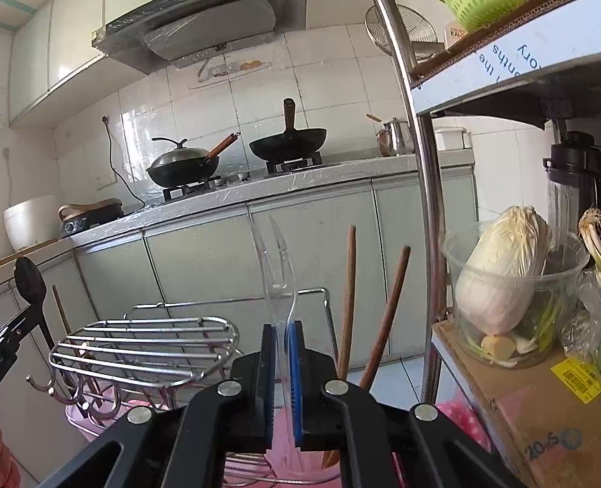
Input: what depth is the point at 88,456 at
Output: That's 4 cm.
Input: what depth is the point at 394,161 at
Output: That's 84 cm.
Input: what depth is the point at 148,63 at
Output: That's 116 cm.
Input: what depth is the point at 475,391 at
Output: That's 29 cm.
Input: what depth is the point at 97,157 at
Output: That's 135 cm.
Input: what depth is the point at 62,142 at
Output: That's 131 cm.
